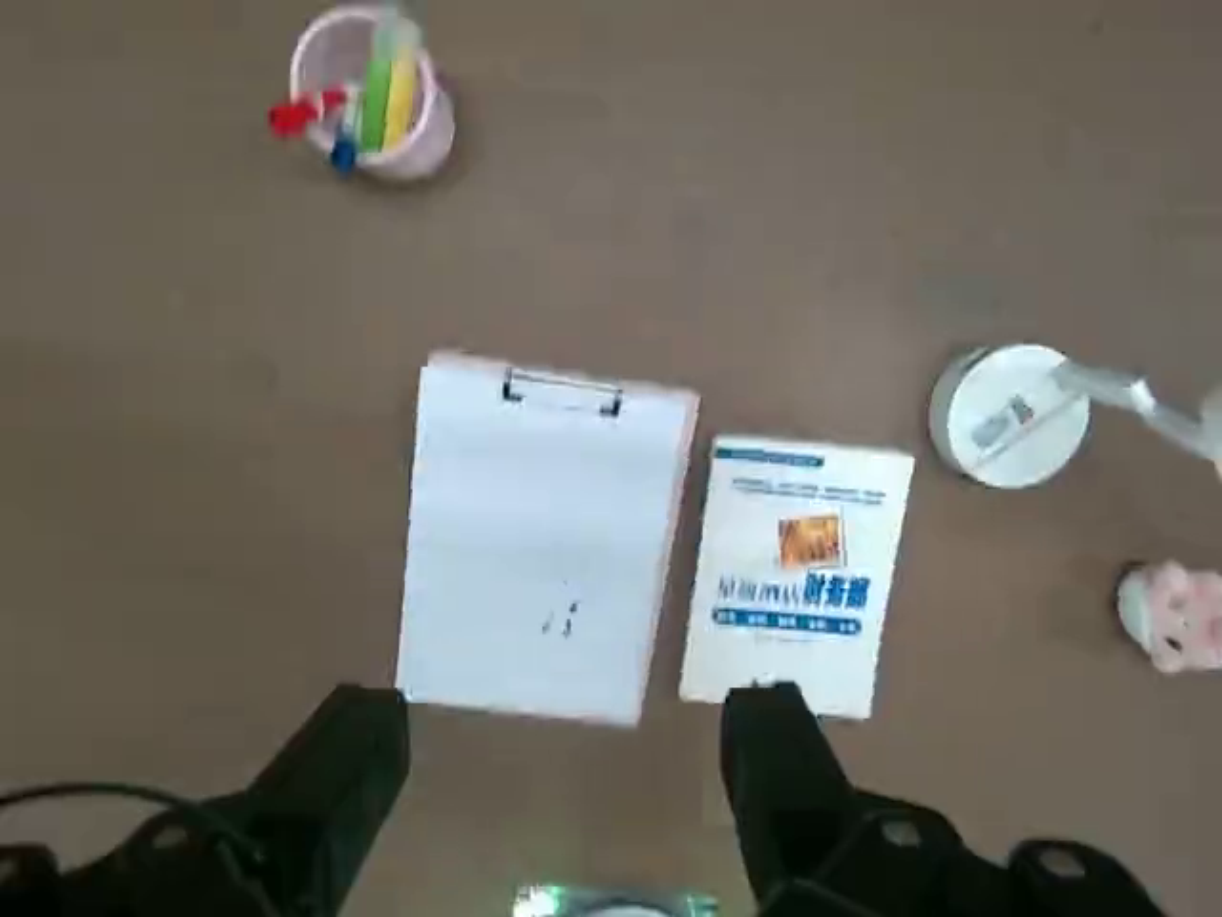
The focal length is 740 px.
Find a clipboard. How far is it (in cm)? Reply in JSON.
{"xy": [548, 472], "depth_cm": 61.4}
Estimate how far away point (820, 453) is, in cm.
61.3
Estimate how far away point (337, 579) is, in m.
0.636
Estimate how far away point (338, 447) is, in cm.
61.1
